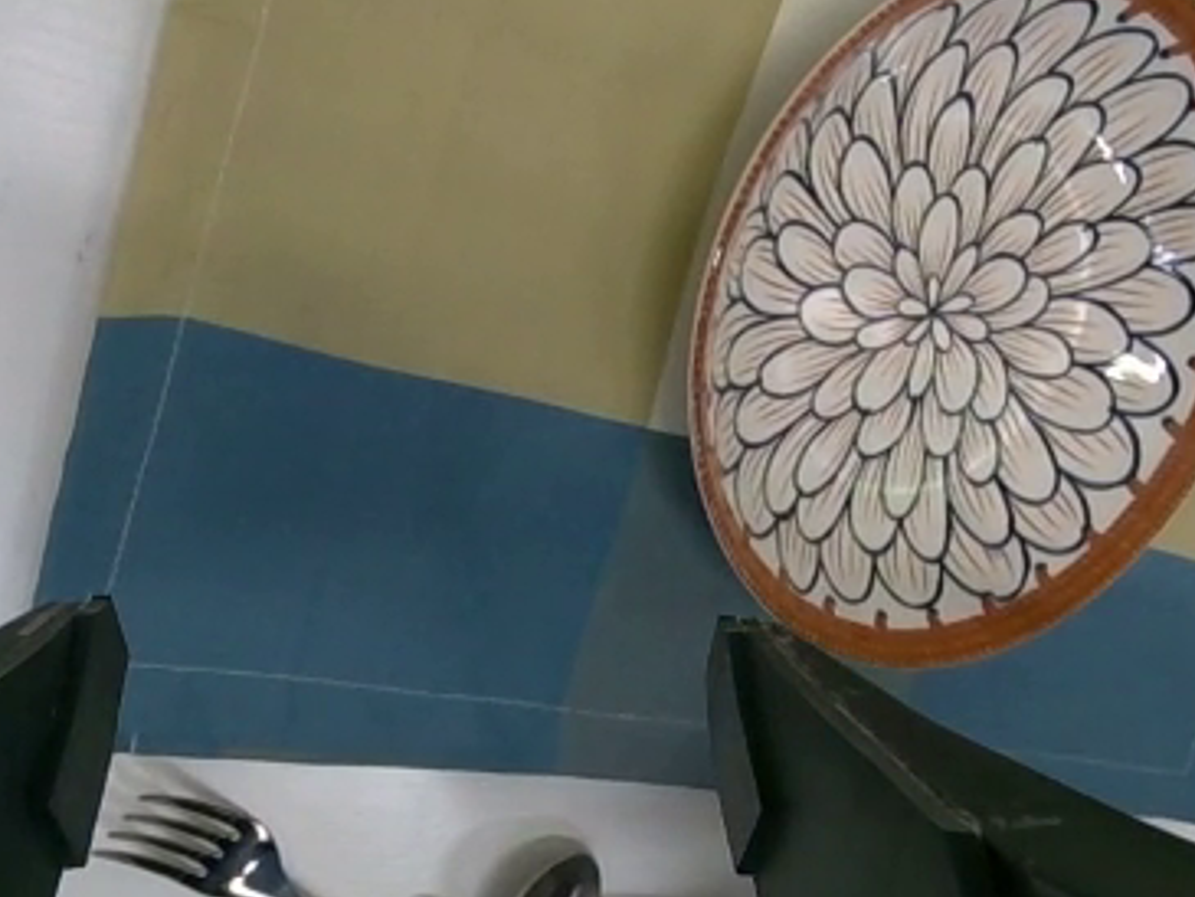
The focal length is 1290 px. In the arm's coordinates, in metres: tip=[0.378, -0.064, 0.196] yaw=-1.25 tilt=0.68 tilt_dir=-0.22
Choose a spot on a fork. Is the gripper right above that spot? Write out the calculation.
Fork: at (296, 895)
Where the gripper would land: (147, 354)
Error right in the picture ≈ 0.034 m
Error up in the picture ≈ -0.165 m
Picture right, in the arm's axes = (cos(yaw), sin(yaw)) = (cos(-1.25), sin(-1.25)) = (0.315, -0.949)
Picture up, in the arm's axes = (-sin(yaw), cos(yaw)) = (0.949, 0.315)
Move = error right · picture right + error up · picture up = 0.034 · (0.315, -0.949) + (-0.165) · (0.949, 0.315) = (-0.146, -0.084) m
Target = tip + move = (0.378, -0.064) + (-0.146, -0.084) = (0.232, -0.148) m
Length of the move = √((-0.146)² + (-0.084)²) = 0.168 m
Lined up (within 0.02 m)? 0.168 ≥ 0.02, so no
